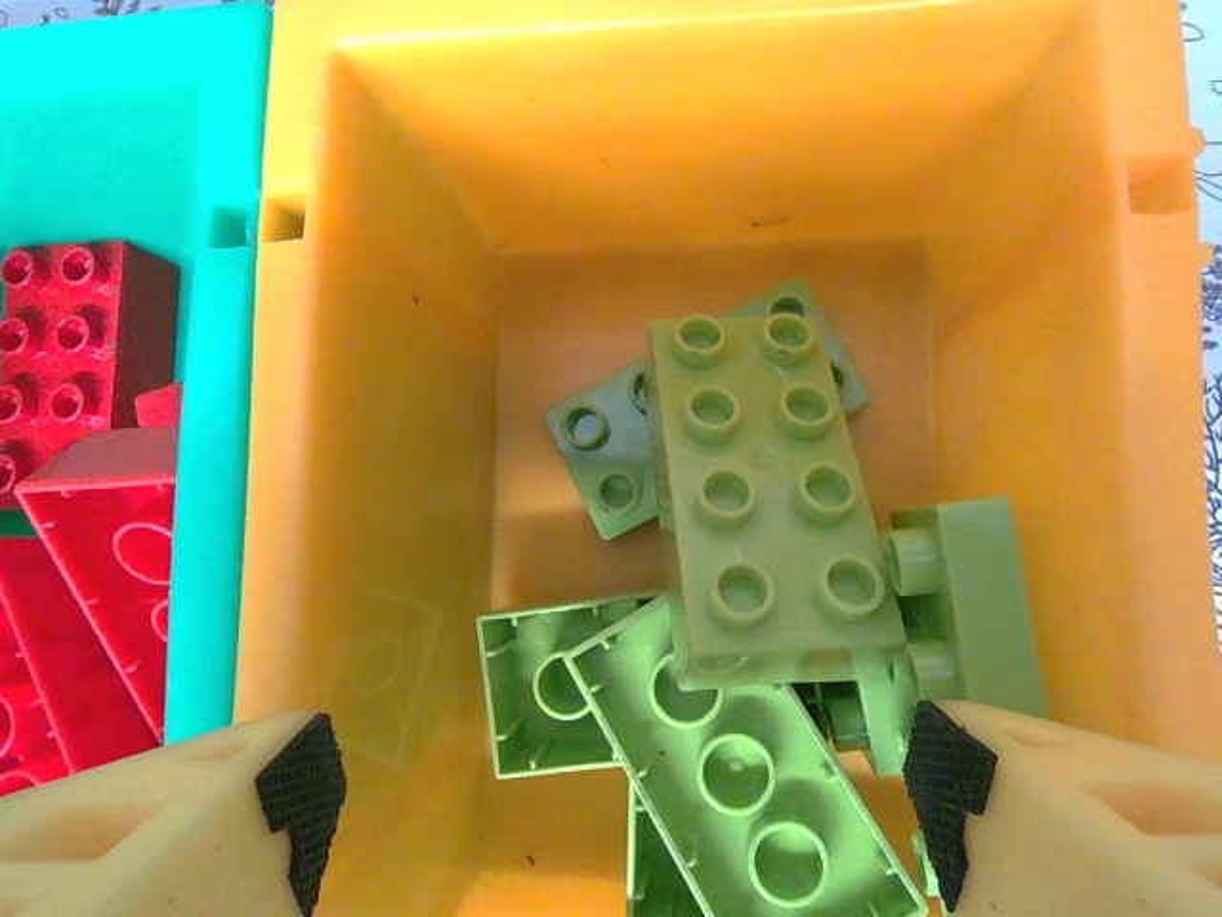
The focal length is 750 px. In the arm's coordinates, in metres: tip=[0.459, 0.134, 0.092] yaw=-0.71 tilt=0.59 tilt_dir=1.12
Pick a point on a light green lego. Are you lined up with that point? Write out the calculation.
Light green lego: pixel (778, 587)
Going straight down, the gripper lands at: (659, 690)
Error right in the image ~ 0.020 m
Error up in the image ~ 0.018 m
Image right, in the arm's axes = (cos(yaw), sin(yaw)) = (cos(-0.71), sin(-0.71)) = (0.758, -0.652)
Image up, in the arm's axes = (-sin(yaw), cos(yaw)) = (0.652, 0.758)
Move = error right * image right + error up * image up = 0.020 * (0.758, -0.652) + 0.018 * (0.652, 0.758) = (0.027, 0.001) m
New position = tip + move = (0.459, 0.134) + (0.027, 0.001) = (0.486, 0.135) m
Length of the move = sqrt(0.027**2 + 0.001**2) = 0.027 m
Lined up (within 0.02 m)? 0.027 >= 0.02, so no
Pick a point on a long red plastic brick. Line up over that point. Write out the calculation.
Long red plastic brick: pixel (90, 310)
Going straight down, the gripper lands at: (659, 690)
Error right in the image ~ -0.136 m
Error up in the image ~ 0.083 m
Image right, in the arm's axes = (cos(yaw), sin(yaw)) = (cos(-0.71), sin(-0.71)) = (0.758, -0.652)
Image up, in the arm's axes = (-sin(yaw), cos(yaw)) = (0.652, 0.758)
Move = error right * image right + error up * image up = -0.136 * (0.758, -0.652) + 0.083 * (0.652, 0.758) = (-0.049, 0.152) m
New position = tip + move = (0.459, 0.134) + (-0.049, 0.152) = (0.410, 0.286) m
Length of the move = sqrt((-0.049)**2 + 0.152**2) = 0.160 m
Already lined up (within 0.02 m)? 0.160 >= 0.02, so no
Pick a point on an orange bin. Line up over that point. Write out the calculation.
Orange bin: pixel (506, 182)
Going straight down, the gripper lands at: (659, 690)
Error right in the image ~ -0.027 m
Error up in the image ~ 0.094 m
Image right, in the arm's axes = (cos(yaw), sin(yaw)) = (cos(-0.71), sin(-0.71)) = (0.758, -0.652)
Image up, in the arm's axes = (-sin(yaw), cos(yaw)) = (0.652, 0.758)
Move = error right * image right + error up * image up = -0.027 * (0.758, -0.652) + 0.094 * (0.652, 0.758) = (0.041, 0.089) m
New position = tip + move = (0.459, 0.134) + (0.041, 0.089) = (0.500, 0.223) m
Length of the move = sqrt(0.041**2 + 0.089**2) = 0.098 m
Already lined up (within 0.02 m)? 0.098 >= 0.02, so no
